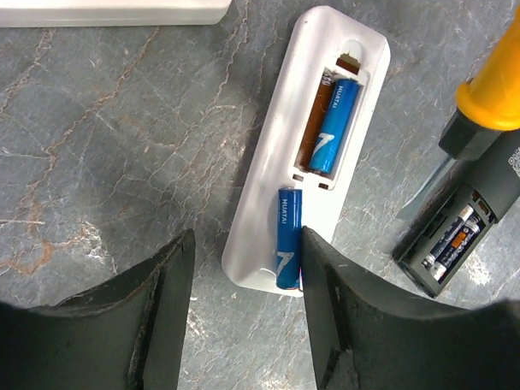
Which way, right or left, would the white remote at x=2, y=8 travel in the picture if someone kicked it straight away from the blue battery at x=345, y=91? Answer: left
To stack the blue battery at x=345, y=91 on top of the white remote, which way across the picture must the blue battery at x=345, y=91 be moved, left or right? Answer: left
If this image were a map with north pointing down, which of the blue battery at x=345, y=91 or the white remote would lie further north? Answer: the blue battery
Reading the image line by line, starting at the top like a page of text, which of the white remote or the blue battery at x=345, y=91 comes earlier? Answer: the white remote
